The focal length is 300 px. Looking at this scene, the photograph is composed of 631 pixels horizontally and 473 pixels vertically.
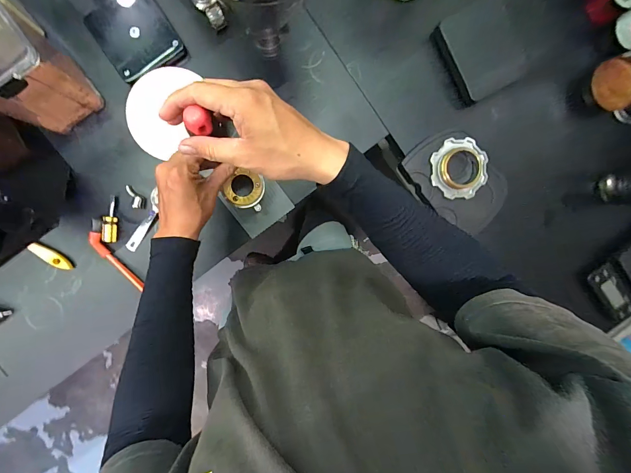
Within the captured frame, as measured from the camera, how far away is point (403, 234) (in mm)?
306

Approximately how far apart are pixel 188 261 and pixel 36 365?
1.326ft

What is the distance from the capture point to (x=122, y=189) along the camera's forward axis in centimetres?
52.4

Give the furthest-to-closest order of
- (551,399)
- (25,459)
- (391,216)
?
(25,459)
(391,216)
(551,399)

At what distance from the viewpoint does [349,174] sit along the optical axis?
275mm

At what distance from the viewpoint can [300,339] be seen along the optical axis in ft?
0.960

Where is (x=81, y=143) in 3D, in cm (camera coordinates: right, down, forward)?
(-40.7, -16.1, 50.9)

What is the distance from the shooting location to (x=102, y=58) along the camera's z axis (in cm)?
49.2

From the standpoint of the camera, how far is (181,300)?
0.396m

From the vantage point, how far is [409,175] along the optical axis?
56.9cm

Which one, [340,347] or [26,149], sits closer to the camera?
[340,347]

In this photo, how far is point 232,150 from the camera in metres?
0.269

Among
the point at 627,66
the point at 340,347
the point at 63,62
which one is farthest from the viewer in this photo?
the point at 627,66

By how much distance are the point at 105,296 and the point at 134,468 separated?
0.358 metres

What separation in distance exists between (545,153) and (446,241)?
48.4cm

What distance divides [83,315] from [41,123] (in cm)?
33.1

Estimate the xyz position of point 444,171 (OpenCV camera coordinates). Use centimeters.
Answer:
(24.1, -12.2, 56.6)

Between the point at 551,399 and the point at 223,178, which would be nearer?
the point at 551,399

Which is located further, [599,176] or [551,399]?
[599,176]

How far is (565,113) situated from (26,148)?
3.199 feet

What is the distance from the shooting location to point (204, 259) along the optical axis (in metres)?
0.556

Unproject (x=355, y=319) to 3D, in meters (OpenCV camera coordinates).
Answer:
(0.040, 0.082, 0.297)

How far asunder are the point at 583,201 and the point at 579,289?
184mm
